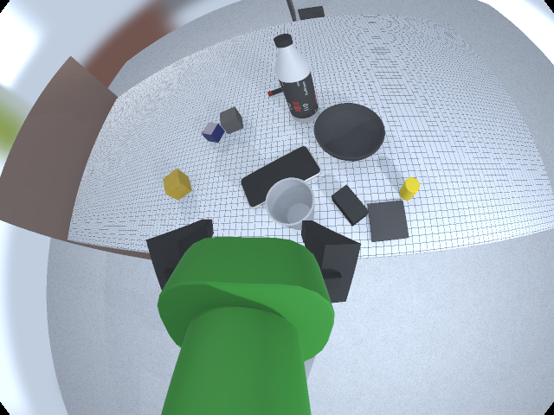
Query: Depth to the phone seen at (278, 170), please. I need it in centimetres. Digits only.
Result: 41.2
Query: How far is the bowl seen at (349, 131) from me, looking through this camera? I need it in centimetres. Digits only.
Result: 39.8
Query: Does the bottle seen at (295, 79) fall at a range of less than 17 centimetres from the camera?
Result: no
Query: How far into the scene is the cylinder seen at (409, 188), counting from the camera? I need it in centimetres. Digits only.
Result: 29.5
